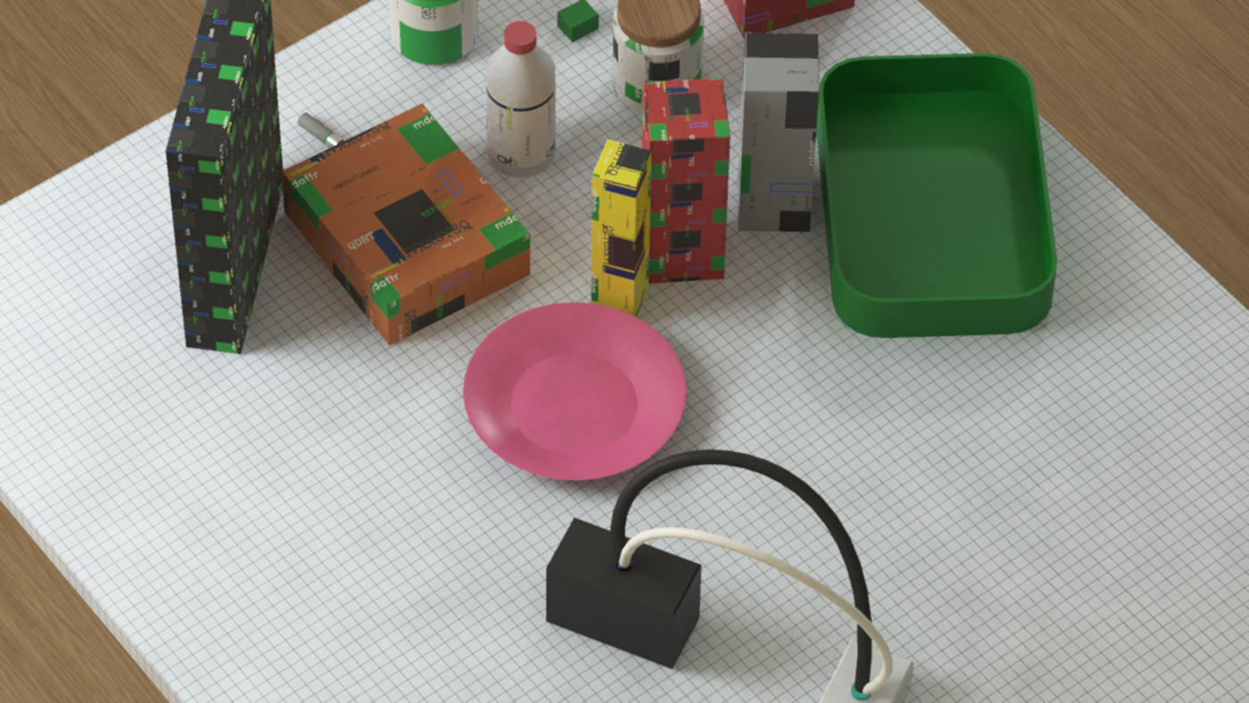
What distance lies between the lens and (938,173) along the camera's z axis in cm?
441.9

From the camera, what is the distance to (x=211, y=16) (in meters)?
4.159

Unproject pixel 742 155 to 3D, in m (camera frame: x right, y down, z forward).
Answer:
(0.108, -0.179, 4.290)

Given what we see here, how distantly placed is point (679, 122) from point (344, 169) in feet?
1.130

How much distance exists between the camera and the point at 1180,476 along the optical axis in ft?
13.815

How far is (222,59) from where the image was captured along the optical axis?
412.8cm

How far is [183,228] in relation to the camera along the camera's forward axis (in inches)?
163.32

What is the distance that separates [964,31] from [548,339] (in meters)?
1.404

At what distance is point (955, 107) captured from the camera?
446.9cm

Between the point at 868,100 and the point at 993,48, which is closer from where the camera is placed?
the point at 868,100

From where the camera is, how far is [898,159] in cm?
442.9

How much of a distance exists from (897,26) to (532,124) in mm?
406

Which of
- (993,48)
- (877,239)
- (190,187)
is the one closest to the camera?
(190,187)

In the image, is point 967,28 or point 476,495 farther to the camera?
point 967,28

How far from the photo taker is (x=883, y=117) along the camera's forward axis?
4.460m

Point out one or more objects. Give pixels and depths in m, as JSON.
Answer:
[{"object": "bin", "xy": [935, 195], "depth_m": 4.402}, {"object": "box", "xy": [225, 171], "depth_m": 4.078}]

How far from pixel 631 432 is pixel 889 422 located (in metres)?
0.234

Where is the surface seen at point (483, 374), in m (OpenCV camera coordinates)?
(-0.127, 0.021, 4.251)
